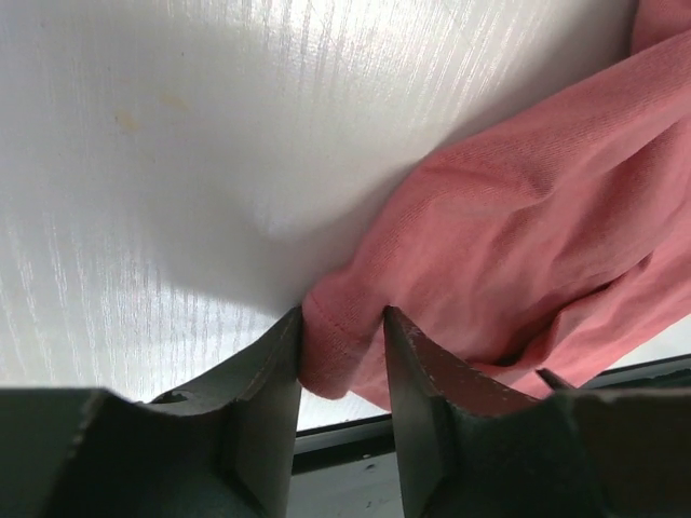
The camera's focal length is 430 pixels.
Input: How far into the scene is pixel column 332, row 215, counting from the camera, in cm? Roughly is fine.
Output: 13 cm
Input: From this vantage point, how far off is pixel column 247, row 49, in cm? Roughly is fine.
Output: 9 cm
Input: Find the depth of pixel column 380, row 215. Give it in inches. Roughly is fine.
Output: 5 in
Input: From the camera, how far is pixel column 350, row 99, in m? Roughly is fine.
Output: 0.11 m
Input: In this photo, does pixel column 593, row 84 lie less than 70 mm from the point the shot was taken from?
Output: no
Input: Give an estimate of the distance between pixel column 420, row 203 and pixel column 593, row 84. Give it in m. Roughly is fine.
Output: 0.06 m
